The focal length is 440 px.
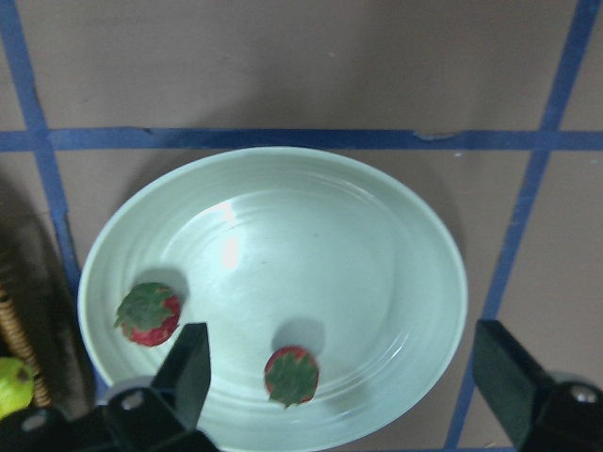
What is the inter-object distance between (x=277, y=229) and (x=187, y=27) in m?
0.10

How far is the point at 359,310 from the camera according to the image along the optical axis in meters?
0.25

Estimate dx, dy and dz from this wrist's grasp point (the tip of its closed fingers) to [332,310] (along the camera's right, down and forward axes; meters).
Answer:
(0.001, 0.009, 0.087)

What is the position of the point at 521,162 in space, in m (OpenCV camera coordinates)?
(0.104, -0.030, 0.215)

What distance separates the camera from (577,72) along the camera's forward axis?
194 millimetres

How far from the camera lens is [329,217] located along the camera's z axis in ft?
0.71

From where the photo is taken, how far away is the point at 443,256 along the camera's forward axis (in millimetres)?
215

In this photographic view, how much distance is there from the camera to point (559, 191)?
0.22 m

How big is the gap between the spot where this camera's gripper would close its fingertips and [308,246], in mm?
72

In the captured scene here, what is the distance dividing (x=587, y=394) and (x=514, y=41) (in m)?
0.15

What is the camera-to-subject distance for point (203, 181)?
0.633 feet

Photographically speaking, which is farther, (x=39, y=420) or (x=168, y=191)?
(x=168, y=191)

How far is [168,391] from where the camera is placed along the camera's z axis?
10.9cm

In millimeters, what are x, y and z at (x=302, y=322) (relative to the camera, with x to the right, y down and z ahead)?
(-3, 55, 250)

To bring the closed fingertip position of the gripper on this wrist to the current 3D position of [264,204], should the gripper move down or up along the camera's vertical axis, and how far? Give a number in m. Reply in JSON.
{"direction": "up", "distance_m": 0.048}

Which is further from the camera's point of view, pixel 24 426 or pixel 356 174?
pixel 356 174

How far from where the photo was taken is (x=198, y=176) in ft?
0.62

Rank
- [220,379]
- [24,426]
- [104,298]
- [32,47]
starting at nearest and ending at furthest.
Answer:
1. [24,426]
2. [32,47]
3. [104,298]
4. [220,379]

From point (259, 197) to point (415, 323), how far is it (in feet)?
0.37

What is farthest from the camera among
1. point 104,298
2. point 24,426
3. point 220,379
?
point 220,379

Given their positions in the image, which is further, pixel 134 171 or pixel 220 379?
pixel 220 379

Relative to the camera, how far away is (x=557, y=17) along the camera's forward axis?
183 mm

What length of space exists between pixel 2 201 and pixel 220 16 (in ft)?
0.47

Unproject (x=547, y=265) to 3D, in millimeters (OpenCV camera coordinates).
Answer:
(133, 23, 245)

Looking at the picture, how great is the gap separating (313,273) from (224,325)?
0.06m

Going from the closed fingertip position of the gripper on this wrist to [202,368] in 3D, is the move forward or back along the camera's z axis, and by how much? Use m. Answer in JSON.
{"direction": "back", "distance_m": 0.024}

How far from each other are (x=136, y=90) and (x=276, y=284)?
11.7 centimetres
